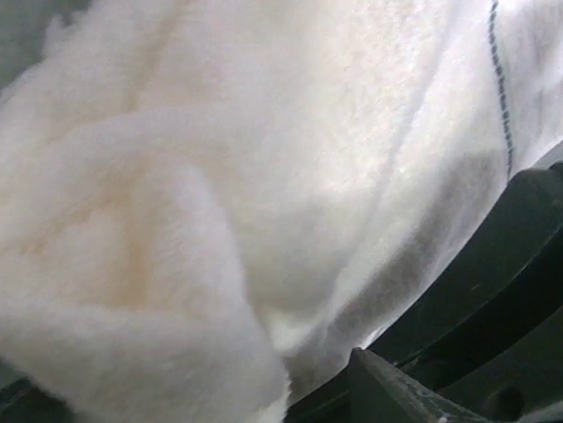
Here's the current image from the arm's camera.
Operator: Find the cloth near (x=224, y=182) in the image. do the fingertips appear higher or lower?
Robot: lower
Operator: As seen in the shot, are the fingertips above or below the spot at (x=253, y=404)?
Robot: above
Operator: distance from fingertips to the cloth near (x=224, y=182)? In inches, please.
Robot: 2.2 inches
